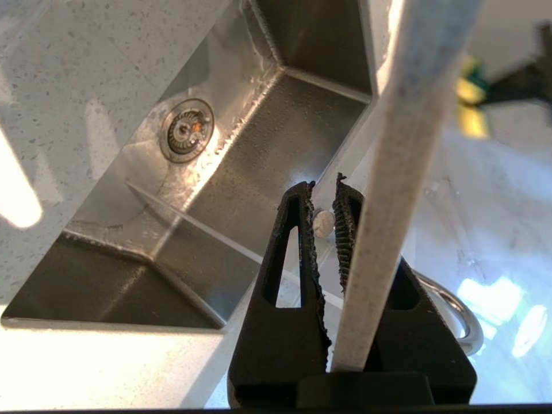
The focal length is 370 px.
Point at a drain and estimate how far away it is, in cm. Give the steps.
Pixel: (187, 127)
Edge pixels: (163, 153), (209, 107)
Size in the image = sqrt((209 - 163)^2 + (153 - 107)^2) = 65 px
Actual size: about 11.8 cm
Distance from the camera = focal length * actual size / size in the image = 370 * 11.8 / 65 = 67.2 cm
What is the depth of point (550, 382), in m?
0.589
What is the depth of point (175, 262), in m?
0.693
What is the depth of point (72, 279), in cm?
43.4
